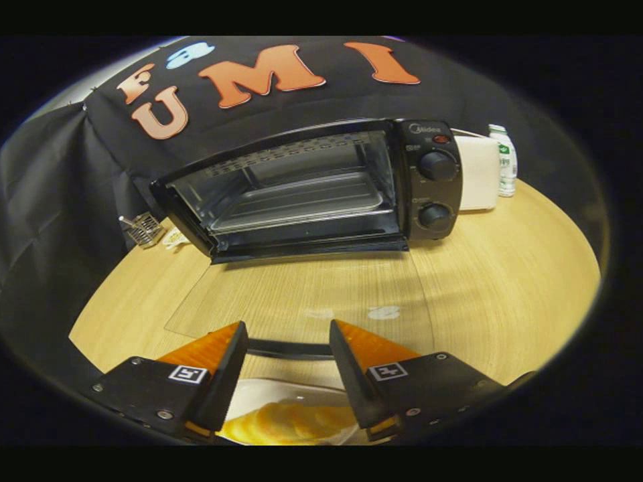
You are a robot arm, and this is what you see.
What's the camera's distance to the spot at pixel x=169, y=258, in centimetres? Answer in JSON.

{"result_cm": 39.4}

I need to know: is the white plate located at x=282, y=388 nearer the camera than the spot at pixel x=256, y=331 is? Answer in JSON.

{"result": true}

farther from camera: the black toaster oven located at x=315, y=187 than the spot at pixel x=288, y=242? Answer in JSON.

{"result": true}

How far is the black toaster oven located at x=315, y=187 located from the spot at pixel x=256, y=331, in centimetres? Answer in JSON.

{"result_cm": 24.3}

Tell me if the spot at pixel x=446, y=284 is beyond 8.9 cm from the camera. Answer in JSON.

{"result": true}

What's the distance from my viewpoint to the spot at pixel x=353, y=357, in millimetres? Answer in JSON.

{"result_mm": 93}

